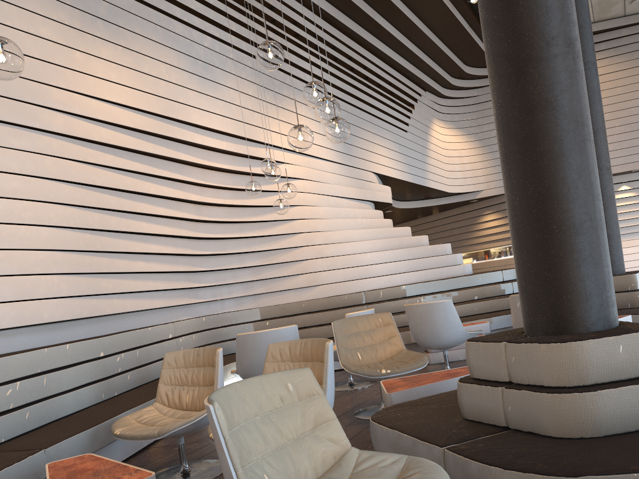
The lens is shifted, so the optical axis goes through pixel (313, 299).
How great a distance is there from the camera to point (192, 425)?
127 inches

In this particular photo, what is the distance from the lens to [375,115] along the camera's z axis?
391 inches

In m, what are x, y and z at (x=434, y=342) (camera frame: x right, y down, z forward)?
(1.17, 0.42, 5.31)

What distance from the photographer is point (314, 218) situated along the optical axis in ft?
24.5

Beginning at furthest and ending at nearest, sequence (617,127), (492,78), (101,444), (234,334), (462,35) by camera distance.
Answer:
(617,127), (462,35), (234,334), (101,444), (492,78)

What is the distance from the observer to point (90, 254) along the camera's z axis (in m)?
4.56

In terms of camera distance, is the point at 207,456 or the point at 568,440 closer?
the point at 568,440

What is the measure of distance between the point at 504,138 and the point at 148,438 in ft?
7.92

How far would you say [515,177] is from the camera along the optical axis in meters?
2.32

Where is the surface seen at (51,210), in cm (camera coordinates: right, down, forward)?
(-198, -67, 416)

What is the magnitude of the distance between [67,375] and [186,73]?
128 inches

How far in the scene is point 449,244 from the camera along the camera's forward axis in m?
8.56

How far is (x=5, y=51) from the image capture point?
2157 millimetres

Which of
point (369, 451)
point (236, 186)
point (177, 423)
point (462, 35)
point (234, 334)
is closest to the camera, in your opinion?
point (369, 451)

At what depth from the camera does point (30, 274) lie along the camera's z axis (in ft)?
13.2

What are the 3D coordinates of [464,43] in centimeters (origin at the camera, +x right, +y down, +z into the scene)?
(325, -548, 1181)

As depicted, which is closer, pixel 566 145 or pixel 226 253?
pixel 566 145

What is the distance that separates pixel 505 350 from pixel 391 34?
30.3 feet

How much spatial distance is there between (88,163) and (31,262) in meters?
1.08

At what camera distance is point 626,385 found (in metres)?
2.01

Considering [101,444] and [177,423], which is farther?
[101,444]

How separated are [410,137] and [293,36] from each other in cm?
420

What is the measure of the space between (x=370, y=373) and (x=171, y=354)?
1.42 metres
